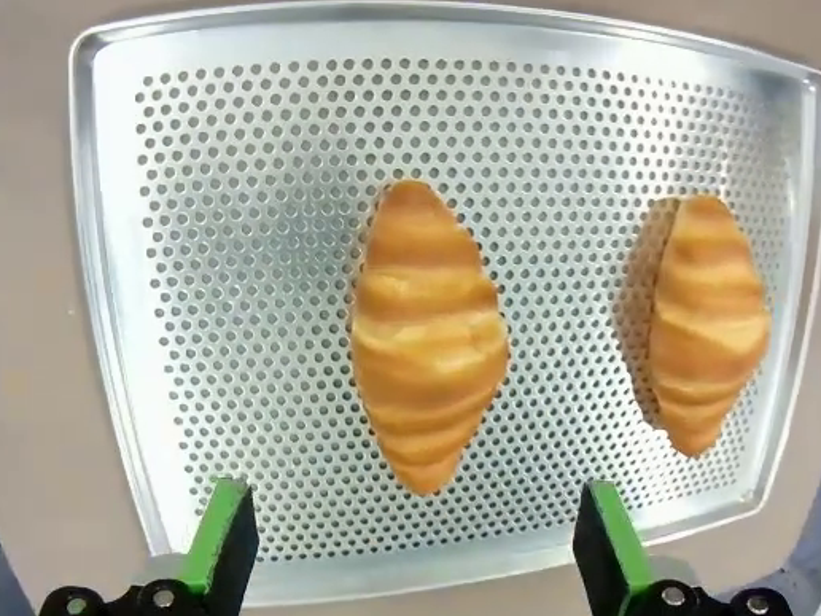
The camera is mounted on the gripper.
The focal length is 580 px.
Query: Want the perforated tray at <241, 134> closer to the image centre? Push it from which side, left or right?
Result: Left
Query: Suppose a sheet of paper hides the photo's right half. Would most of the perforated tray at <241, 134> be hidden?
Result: No
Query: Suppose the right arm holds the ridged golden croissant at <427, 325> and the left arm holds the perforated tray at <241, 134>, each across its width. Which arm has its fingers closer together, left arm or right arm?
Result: Right arm
